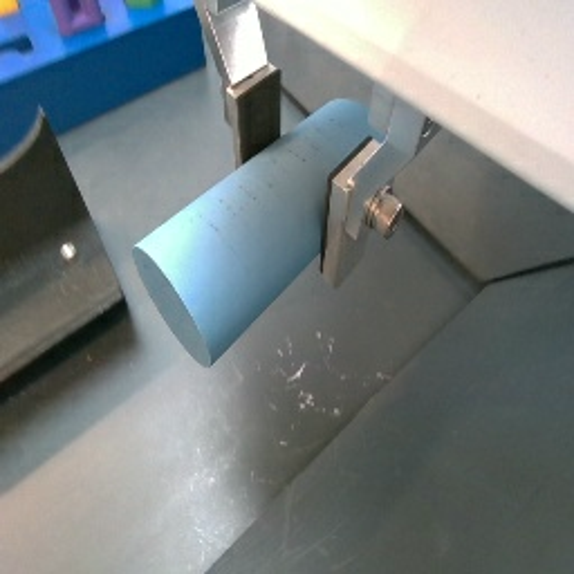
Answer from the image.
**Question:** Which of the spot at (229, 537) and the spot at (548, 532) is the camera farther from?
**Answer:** The spot at (229, 537)

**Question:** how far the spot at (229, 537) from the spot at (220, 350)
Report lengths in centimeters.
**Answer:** ~10.9 cm

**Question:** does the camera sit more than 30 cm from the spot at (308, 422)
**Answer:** No

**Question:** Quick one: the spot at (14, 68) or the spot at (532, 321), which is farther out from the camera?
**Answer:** The spot at (14, 68)

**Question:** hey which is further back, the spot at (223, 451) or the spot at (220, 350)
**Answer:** The spot at (223, 451)

